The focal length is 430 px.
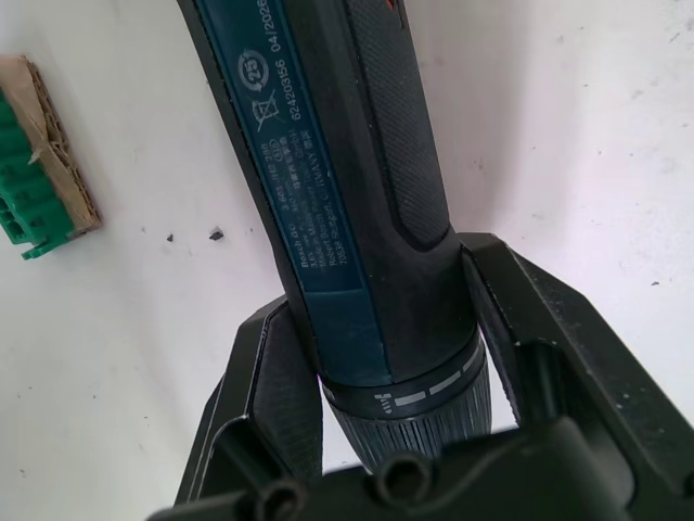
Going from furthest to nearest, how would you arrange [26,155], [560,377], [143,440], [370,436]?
1. [143,440]
2. [26,155]
3. [370,436]
4. [560,377]

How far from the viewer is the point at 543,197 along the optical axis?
10.6 cm

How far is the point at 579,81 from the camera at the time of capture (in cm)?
9.4

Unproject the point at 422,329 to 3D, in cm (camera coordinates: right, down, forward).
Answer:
(1.4, 1.4, 8.0)

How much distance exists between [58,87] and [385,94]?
109mm

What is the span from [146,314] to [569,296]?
5.32 inches

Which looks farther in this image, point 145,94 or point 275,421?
point 145,94

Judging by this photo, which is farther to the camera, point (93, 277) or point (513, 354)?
point (93, 277)

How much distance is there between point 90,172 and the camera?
0.432 ft

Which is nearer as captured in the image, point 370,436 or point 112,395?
point 370,436

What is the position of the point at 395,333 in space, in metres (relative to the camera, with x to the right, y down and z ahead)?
(0.008, 0.014, 0.079)

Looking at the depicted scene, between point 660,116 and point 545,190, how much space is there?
0.028m

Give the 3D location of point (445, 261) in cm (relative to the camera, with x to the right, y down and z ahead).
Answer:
(1.8, 0.1, 7.9)

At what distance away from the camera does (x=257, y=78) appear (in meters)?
0.066

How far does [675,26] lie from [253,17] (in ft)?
0.279

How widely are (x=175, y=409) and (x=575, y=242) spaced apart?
154 mm

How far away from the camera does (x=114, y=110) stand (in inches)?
4.80

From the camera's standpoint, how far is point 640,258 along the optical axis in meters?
0.108

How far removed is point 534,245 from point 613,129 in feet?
0.106

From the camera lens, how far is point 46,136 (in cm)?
13.0

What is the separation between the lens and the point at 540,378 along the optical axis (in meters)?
0.063

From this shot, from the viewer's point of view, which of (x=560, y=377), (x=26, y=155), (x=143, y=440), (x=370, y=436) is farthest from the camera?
(x=143, y=440)

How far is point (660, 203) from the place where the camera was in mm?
102
